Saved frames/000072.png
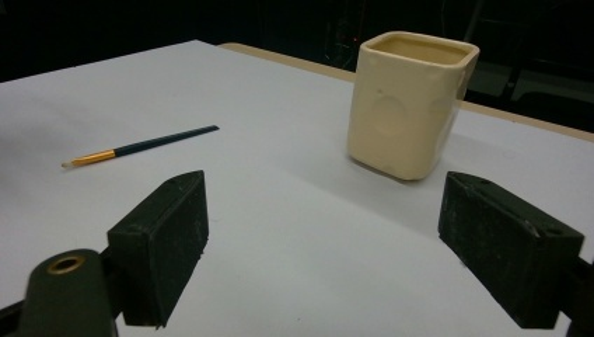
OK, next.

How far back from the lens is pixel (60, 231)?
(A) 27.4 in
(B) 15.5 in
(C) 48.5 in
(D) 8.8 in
(D)
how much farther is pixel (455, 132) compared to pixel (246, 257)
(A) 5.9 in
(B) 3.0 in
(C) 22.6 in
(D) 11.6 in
(A)
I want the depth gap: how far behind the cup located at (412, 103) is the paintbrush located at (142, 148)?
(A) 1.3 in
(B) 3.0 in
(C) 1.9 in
(B)
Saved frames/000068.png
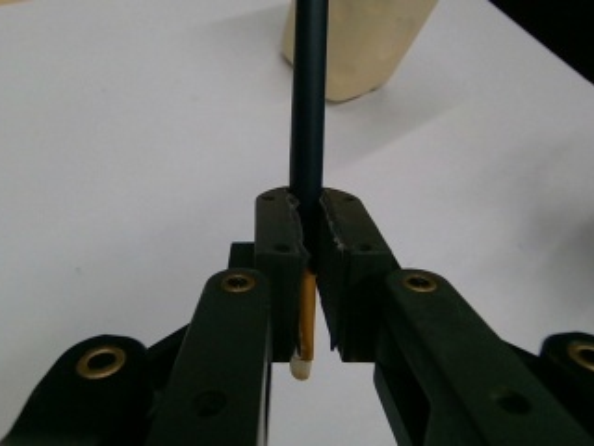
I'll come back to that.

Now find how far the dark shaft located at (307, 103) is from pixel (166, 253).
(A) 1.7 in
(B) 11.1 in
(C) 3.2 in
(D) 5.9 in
(D)
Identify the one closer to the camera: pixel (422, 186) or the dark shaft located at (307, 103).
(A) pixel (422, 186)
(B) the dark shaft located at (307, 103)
(B)
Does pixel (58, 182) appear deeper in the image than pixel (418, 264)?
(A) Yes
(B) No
(B)
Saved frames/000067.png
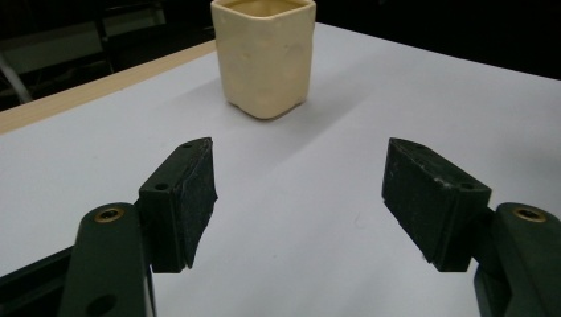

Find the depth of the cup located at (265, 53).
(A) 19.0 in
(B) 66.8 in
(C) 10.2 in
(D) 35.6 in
(C)
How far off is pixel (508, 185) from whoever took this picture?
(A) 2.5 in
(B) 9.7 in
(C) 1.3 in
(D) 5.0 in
(B)
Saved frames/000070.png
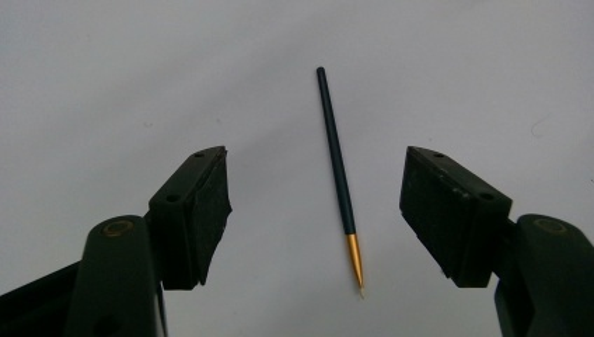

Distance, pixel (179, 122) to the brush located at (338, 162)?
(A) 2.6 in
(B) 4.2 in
(B)
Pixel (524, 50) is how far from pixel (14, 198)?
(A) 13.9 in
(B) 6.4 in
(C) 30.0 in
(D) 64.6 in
(A)
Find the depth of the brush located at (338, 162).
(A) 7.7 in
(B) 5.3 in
(A)
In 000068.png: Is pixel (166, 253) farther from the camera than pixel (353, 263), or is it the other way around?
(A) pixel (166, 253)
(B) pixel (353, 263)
(A)
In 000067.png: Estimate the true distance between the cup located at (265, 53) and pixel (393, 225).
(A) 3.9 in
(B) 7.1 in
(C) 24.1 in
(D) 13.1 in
(B)
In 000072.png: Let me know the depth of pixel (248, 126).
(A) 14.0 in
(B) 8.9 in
(A)
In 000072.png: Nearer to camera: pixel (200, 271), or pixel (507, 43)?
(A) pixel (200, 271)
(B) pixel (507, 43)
(A)
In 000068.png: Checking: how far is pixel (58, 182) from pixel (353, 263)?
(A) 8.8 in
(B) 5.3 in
(A)
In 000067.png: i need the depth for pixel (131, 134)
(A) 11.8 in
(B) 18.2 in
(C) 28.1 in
(A)
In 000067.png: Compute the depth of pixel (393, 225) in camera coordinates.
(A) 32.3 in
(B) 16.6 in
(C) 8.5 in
(C)
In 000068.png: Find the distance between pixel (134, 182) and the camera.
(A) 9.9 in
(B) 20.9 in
(A)
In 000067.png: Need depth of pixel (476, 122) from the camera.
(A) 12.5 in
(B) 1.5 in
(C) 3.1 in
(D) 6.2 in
(A)
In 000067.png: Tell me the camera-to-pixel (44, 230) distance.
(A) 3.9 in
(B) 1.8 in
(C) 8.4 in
(C)
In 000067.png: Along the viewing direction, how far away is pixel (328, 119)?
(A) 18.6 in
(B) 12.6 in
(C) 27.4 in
(B)
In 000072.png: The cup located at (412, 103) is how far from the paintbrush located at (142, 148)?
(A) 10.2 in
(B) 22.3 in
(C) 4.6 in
(A)
